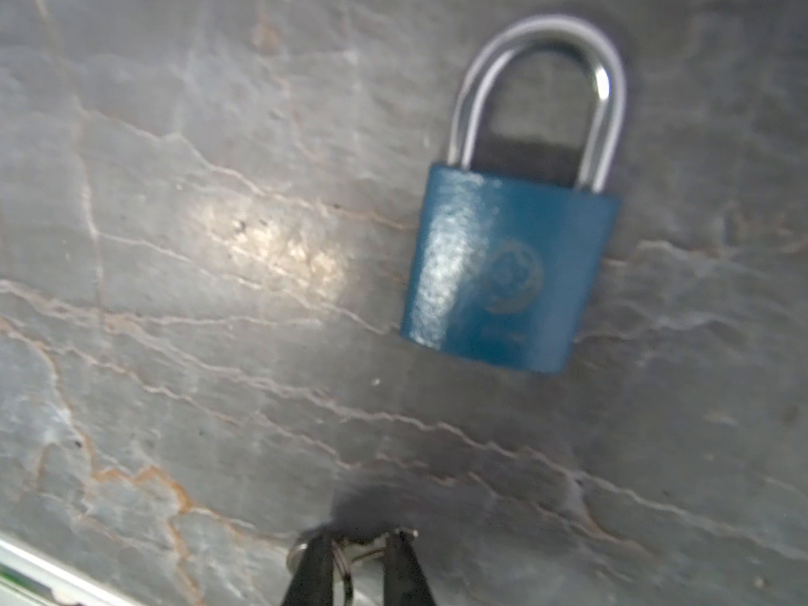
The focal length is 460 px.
If a wiper moved rightward across the whole photo, which would it pass later, the small silver key at pixel x=368, y=550 or the blue padlock at pixel x=511, y=259?
A. the small silver key B. the blue padlock
Answer: B.
Switching sharp focus from the small silver key at pixel x=368, y=550 to the blue padlock at pixel x=511, y=259, should the focus distance move nearer or farther?
A. nearer B. farther
Answer: A.
If the camera fired its flash, would the blue padlock at pixel x=511, y=259 catch more of that light than the small silver key at pixel x=368, y=550?
A. no B. yes
Answer: B.
Slicing the image top to bottom at a point between the small silver key at pixel x=368, y=550 and the blue padlock at pixel x=511, y=259, would the small silver key at pixel x=368, y=550 be in the right or left half?
A. right B. left
Answer: B.
